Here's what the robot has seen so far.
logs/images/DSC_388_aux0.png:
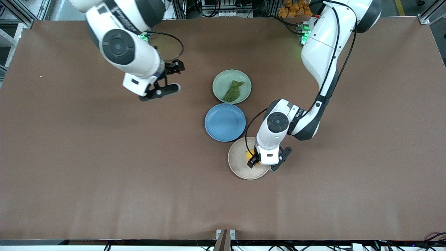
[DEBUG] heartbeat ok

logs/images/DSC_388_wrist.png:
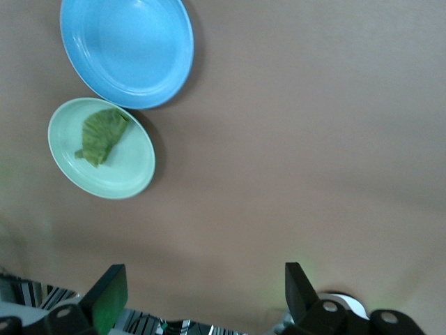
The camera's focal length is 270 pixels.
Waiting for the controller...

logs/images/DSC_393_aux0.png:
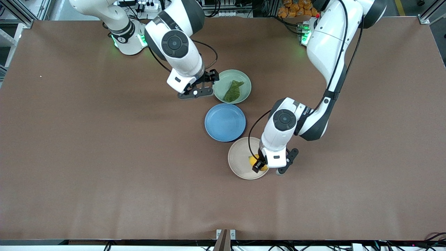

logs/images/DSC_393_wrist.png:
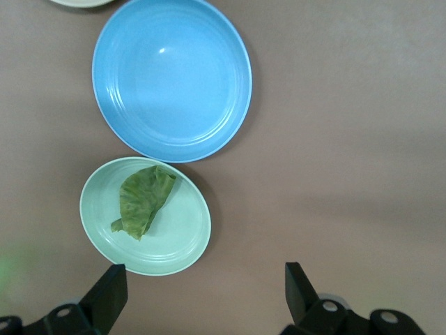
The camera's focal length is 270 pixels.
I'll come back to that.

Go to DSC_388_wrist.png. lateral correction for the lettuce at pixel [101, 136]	20.1 cm to the left
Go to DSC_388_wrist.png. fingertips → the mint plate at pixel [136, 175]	38.3 cm
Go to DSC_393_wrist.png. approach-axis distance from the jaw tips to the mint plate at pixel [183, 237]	24.3 cm
